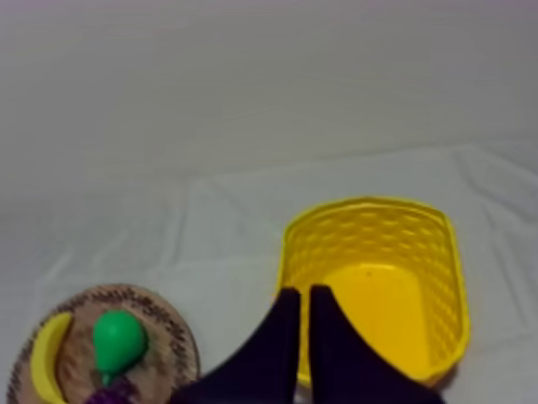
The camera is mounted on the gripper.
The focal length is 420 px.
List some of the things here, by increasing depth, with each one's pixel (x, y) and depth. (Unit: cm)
1. green toy pear: [119, 338], 43.9 cm
2. yellow plastic basket: [392, 266], 52.0 cm

